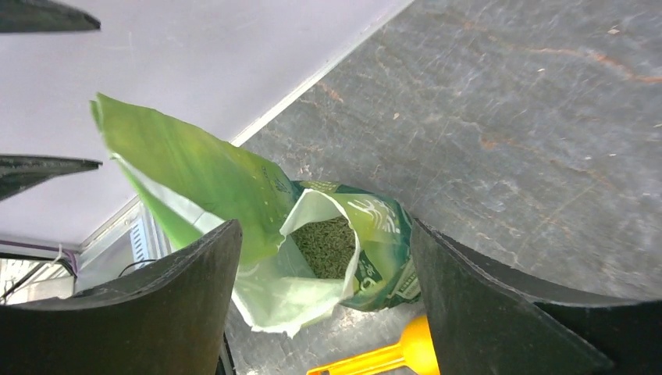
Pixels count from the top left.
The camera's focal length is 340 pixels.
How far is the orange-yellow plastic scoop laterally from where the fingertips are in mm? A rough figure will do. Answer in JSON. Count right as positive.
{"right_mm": 83}
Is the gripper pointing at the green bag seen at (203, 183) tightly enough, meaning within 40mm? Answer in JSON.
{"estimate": false}
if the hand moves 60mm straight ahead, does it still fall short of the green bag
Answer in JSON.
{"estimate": false}
